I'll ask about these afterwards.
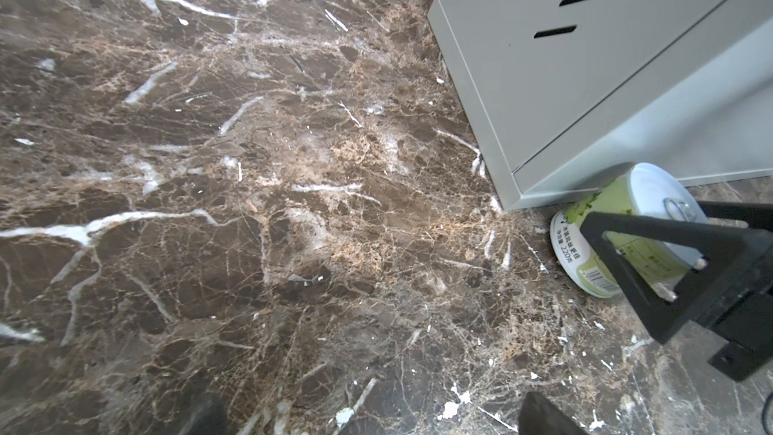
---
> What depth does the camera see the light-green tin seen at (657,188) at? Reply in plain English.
The scene depth at the light-green tin seen at (657,188) is 0.206m.
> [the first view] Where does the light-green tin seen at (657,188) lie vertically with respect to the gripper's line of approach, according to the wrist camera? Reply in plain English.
According to the wrist camera, the light-green tin seen at (657,188) sits relative to the claw's center line at 0.026m up.
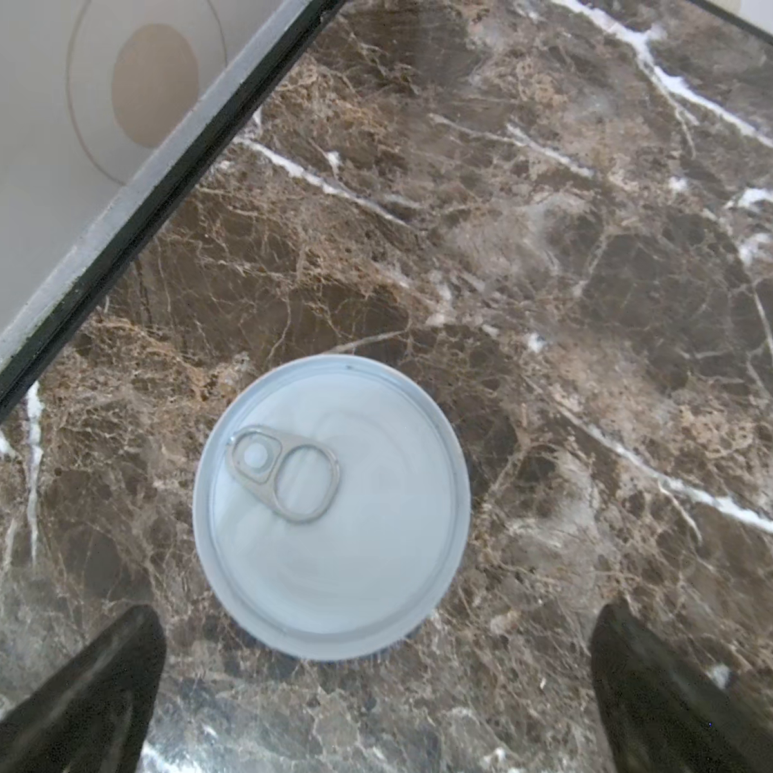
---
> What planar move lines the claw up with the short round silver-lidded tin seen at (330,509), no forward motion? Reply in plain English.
To aim the arm at the short round silver-lidded tin seen at (330,509), jog it 0.011m to the left and 0.006m up.
